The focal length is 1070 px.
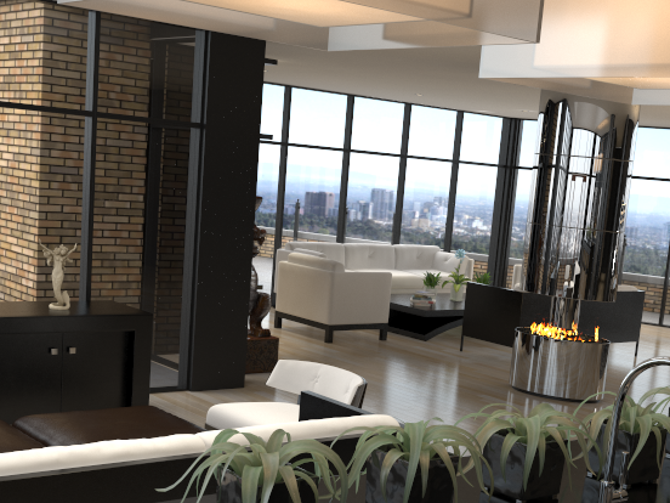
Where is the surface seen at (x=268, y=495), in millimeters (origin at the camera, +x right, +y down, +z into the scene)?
(-126, 460, 2001)

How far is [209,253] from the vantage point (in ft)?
27.3

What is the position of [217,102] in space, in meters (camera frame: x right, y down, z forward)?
(-0.87, -1.10, 8.25)

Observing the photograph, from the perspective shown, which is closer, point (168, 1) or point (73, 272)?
point (168, 1)

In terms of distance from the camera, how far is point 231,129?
8344 mm

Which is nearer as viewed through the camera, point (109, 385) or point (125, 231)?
point (109, 385)

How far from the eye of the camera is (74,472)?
11.8ft

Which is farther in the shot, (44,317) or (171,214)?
(171,214)

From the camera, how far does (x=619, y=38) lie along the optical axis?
2.08 metres

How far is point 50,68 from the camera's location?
7554 mm

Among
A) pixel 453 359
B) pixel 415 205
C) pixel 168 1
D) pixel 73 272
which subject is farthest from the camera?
pixel 415 205

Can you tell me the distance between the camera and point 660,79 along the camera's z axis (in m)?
2.33

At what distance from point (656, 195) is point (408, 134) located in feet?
11.8

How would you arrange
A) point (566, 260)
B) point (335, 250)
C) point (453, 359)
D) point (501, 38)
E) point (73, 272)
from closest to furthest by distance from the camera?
point (501, 38)
point (73, 272)
point (566, 260)
point (453, 359)
point (335, 250)

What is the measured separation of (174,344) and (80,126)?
177 cm

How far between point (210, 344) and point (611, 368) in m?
4.65

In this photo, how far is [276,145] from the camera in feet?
44.3

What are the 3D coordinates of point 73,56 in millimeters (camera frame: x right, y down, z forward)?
(-1780, -1314, 7643)

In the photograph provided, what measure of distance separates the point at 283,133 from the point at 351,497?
11.3 meters

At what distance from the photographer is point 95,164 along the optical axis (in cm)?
776

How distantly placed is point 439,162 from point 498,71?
13.0m

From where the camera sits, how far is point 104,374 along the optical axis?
23.8 ft

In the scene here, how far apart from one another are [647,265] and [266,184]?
557cm
